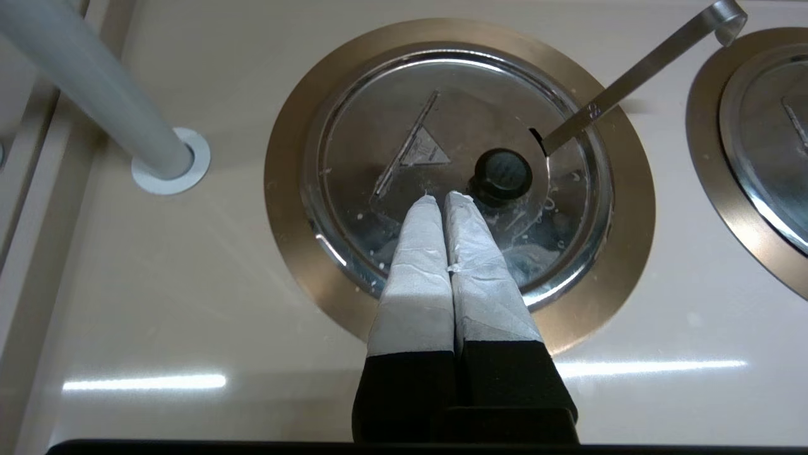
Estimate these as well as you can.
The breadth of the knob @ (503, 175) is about 48 millimeters.
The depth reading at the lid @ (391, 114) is 348 millimeters.
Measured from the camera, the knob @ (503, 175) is 306 millimeters away.
